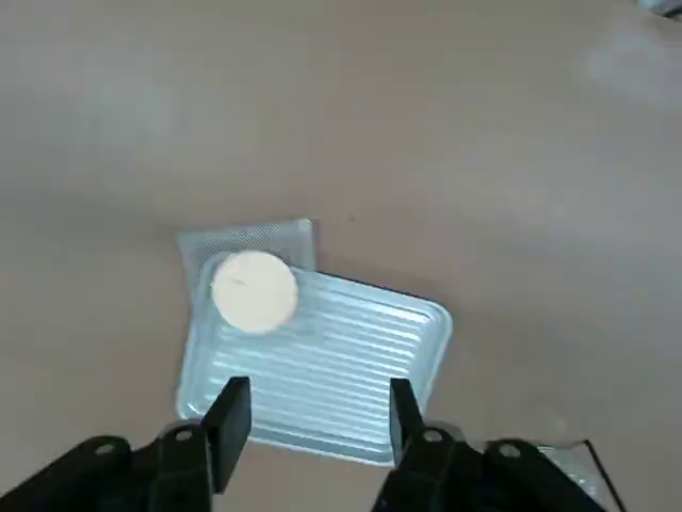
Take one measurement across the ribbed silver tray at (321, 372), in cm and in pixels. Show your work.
Physical size ≈ 25.9 cm
Opposite edges: (190, 336), (431, 387)
Apparent size = sqrt((431 - 190)^2 + (387 - 336)^2) = 246 px
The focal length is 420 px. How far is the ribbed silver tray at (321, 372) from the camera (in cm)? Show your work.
Depth = focal length * physical size / apparent size = 420 * 25.9 / 246 = 44.2 cm
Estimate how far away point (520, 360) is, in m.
0.457
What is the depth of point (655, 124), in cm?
40.5
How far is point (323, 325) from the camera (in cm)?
43.4
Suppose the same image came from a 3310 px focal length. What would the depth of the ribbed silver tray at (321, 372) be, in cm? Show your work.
Depth = focal length * physical size / apparent size = 3310 * 25.9 / 246 = 348.5 cm
